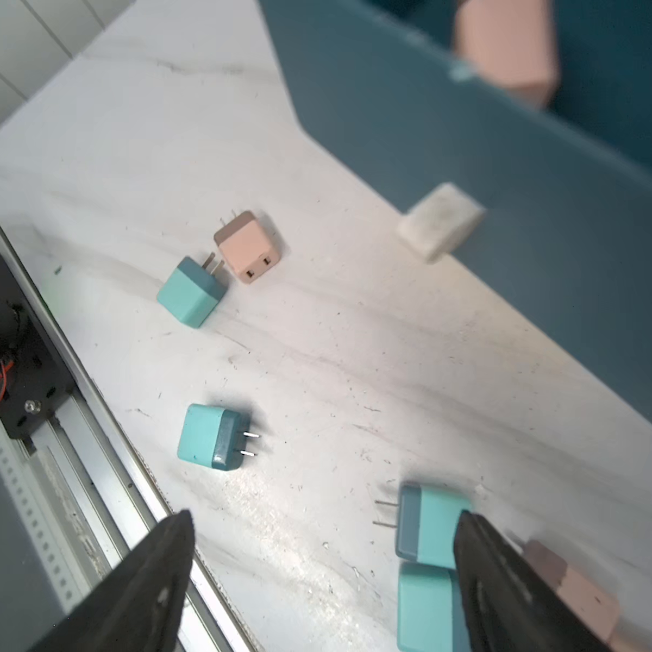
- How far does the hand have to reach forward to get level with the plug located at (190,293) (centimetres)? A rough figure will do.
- 23 cm
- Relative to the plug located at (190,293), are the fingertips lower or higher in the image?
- lower
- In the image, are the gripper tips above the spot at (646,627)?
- yes
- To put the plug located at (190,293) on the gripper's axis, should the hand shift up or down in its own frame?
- down
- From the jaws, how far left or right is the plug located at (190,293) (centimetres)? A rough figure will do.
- 12 cm to the left
